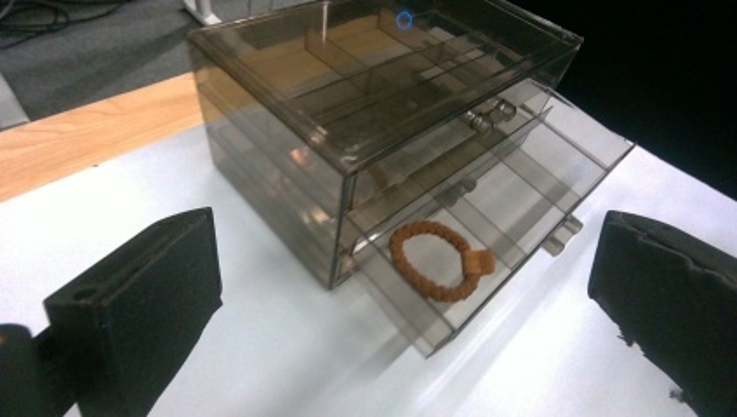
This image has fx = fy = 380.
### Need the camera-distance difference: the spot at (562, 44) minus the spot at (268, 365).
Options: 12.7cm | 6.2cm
6.2cm

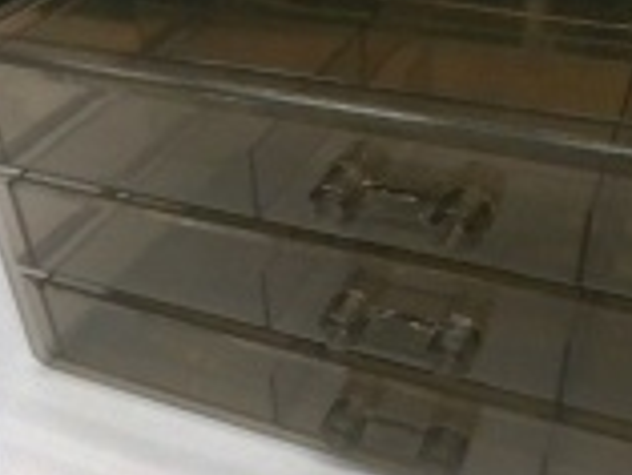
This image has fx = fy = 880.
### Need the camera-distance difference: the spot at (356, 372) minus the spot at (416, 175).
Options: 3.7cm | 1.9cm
3.7cm

